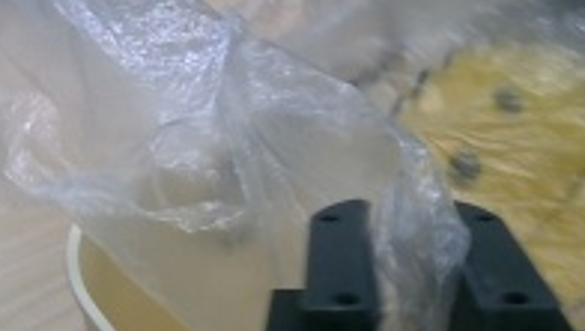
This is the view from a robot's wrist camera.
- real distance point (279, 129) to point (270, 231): 2.3 centimeters
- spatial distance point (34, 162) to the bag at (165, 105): 4.3 centimeters
